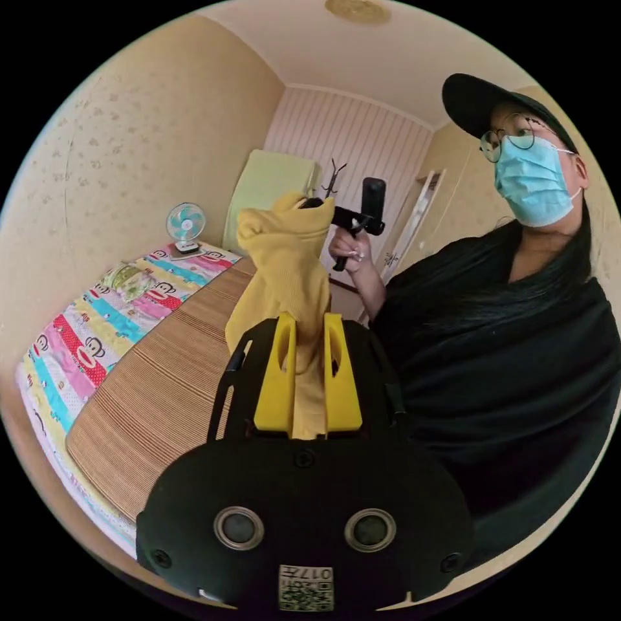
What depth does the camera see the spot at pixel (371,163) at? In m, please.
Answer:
That's 2.273 metres.
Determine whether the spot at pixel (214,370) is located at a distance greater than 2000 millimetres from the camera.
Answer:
Nope.
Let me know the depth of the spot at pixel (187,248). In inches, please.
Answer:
It's roughly 65.4 inches from the lens.
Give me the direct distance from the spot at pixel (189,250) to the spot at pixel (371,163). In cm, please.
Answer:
Just about 298.4 centimetres.
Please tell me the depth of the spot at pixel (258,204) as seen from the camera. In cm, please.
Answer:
The depth is 251.3 centimetres.
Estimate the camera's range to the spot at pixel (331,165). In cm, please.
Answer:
It's roughly 237.9 centimetres from the lens.
